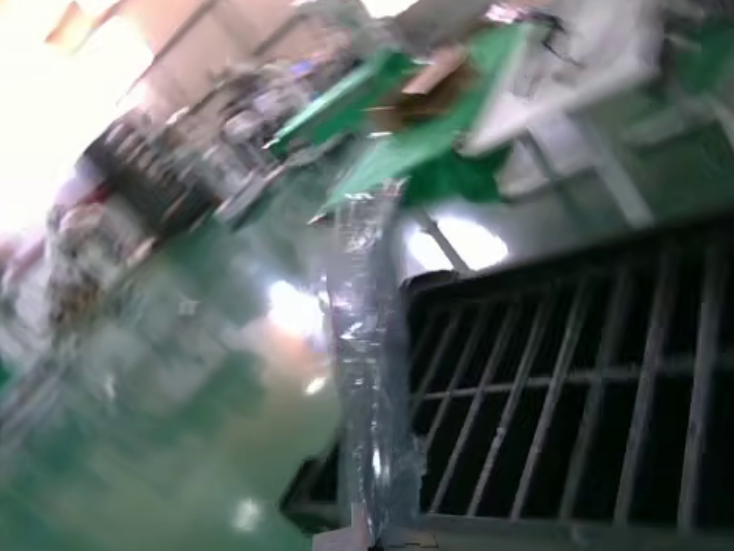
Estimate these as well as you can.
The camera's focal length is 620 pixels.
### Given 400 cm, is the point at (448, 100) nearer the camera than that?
Yes

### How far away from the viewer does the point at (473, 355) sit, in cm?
63.1 cm.

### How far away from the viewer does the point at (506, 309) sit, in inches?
Roughly 25.9 in from the viewpoint.

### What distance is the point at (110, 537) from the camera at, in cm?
It's roughly 296.3 cm from the lens.

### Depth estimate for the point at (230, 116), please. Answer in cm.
The camera is 667.9 cm from the point at (230, 116).

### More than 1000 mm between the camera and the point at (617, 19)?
Yes

